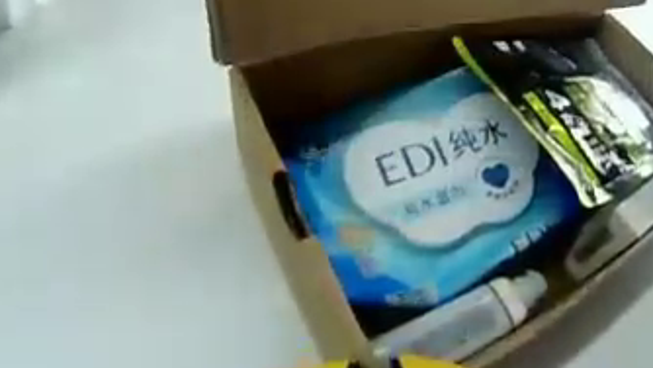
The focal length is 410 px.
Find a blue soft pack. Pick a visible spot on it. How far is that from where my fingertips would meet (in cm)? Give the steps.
Where the fingertips would meet: pixel (367, 336), depth ≈ 12.4 cm
Blue soft pack: pixel (427, 184), depth ≈ 21.2 cm
Forward = object depth − fingertip depth = 21.2 − 12.4 = 8.8 cm
Right of the fingertips ≈ 2.9 cm
Down from the fingertips ≈ -4.6 cm
Straight-line distance = √(forward² + right² + down²) = √(8.8² + 2.9² + (-4.6)²) = 10.3 cm
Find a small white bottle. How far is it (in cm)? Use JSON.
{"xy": [470, 322], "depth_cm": 18.4}
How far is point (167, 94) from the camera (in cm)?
27.6
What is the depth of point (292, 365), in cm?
18.9
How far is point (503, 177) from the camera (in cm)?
21.4
